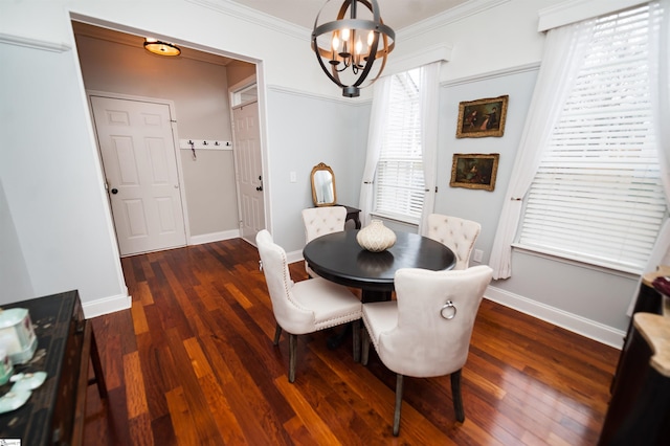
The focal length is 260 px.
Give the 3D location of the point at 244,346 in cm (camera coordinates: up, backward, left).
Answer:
(-92, -198, 68)

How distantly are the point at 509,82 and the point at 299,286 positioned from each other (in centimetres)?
249

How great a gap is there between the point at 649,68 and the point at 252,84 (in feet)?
12.3

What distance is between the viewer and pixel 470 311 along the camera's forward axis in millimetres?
1165

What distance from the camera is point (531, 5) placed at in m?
2.13

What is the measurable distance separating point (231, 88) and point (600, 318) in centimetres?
500

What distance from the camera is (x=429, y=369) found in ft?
4.16

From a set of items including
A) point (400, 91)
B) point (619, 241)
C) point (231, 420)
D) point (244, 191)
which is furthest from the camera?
point (244, 191)

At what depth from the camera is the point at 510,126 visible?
7.67ft

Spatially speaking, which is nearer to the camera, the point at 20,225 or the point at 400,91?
the point at 20,225

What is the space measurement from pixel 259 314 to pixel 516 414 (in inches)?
76.1

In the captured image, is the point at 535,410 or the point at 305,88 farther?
the point at 305,88

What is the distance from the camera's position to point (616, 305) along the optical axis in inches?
78.2

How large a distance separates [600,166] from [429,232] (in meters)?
1.30

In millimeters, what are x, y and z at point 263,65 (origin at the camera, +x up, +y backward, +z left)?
(1735, -2902, 790)

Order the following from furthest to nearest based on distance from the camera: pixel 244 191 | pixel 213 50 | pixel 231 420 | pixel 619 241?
pixel 244 191, pixel 213 50, pixel 619 241, pixel 231 420

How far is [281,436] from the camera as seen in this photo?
1.34 metres

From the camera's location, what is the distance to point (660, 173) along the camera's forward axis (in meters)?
1.72

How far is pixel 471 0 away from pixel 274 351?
11.4ft

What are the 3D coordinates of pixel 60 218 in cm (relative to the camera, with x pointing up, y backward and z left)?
(4, -208, 217)

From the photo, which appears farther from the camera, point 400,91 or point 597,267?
point 400,91

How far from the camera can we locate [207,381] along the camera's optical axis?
5.44 ft

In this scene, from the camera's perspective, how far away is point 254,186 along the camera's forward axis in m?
4.01
